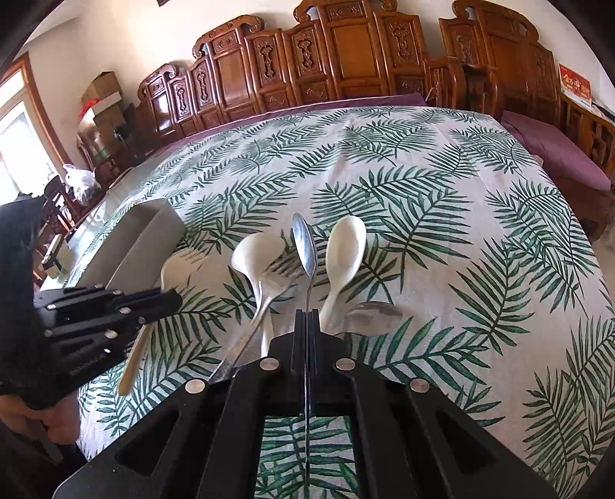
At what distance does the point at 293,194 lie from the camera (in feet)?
0.934

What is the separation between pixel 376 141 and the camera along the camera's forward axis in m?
0.336

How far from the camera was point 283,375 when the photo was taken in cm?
7.7

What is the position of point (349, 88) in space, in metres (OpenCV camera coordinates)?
(0.209, -0.832, 0.918)

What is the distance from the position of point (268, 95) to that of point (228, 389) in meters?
1.373

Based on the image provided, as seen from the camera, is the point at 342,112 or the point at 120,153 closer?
the point at 342,112

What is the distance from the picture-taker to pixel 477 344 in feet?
0.409

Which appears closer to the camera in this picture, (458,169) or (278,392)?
(278,392)

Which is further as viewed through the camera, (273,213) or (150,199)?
(150,199)

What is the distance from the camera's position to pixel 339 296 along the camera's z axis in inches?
7.07

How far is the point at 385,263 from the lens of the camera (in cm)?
18.9

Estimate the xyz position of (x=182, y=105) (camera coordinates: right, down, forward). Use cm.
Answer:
(-86.0, -106.4, 121.9)

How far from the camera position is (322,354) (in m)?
0.086

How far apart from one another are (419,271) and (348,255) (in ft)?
0.197

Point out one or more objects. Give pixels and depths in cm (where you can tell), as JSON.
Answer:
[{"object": "leaf-printed cloth", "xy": [423, 184], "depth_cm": 24.2}, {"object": "wood-framed window", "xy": [19, 126]}]

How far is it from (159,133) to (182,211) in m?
1.710

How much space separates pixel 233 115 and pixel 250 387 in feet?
4.921

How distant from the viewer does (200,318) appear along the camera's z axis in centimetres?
19.8
